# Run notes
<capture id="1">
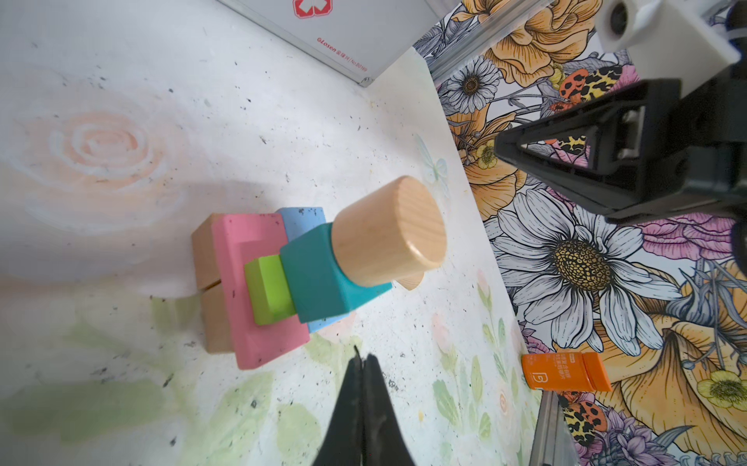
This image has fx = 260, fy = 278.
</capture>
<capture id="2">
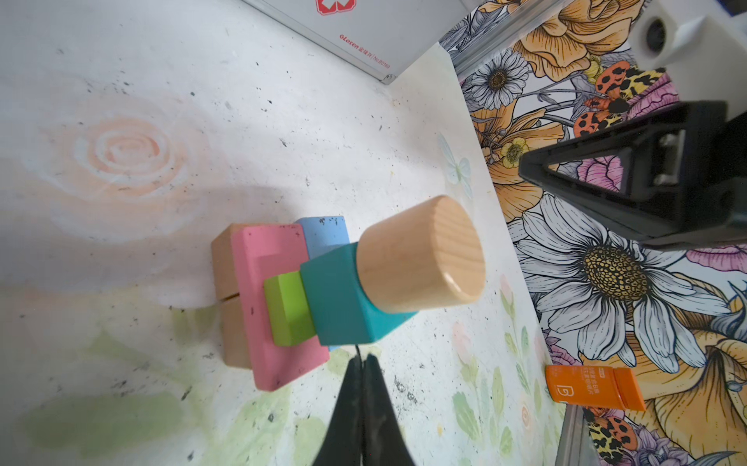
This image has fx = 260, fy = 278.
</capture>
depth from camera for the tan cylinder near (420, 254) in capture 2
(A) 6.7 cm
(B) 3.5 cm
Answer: (A) 6.7 cm
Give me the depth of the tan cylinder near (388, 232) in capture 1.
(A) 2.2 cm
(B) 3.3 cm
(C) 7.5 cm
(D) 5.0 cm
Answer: (C) 7.5 cm
